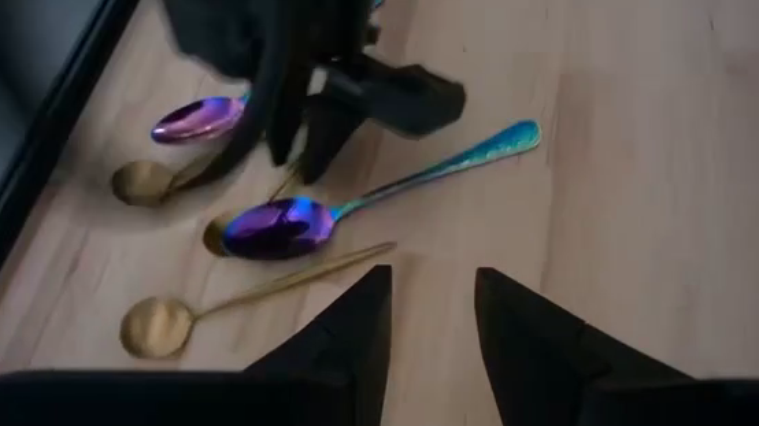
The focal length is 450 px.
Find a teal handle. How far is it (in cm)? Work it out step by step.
Pixel: (517, 140)
Edges: (366, 193), (540, 130)
Apparent size = sqrt((540 - 366)^2 + (193 - 130)^2) = 185 px
Real size ≈ 11.7 cm
Distance from the camera = focal length * real size / apparent size = 450 * 11.7 / 185 = 28.5 cm
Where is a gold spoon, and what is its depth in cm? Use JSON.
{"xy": [158, 321], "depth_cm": 27.6}
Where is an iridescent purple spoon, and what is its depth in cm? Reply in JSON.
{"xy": [282, 229], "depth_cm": 26.4}
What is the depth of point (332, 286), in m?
0.273
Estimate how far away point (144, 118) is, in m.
0.360
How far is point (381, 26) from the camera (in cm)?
34.1
